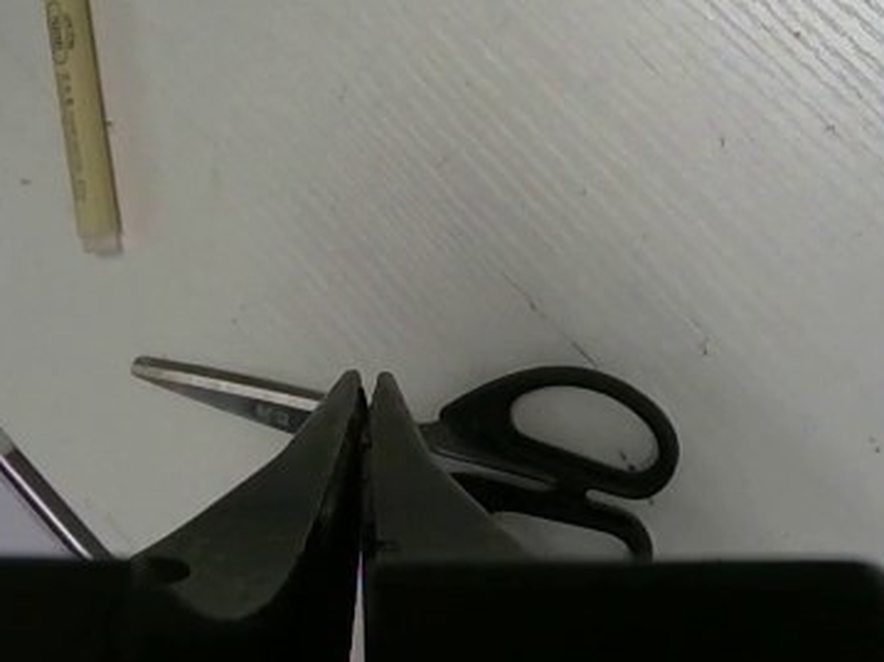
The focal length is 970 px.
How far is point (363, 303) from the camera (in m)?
0.267
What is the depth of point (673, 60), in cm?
23.4
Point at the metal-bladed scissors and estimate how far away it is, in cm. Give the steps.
Position in the image: (474, 434)
Opposite edges: (441, 411), (668, 479)
Span in the image = √((668 − 441)² + (479 − 411)²) = 237 px
Real span ≈ 6.1 cm
Depth = focal length × real span / span in the image = 970 × 6.1 / 237 = 25.0 cm
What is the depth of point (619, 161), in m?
0.242
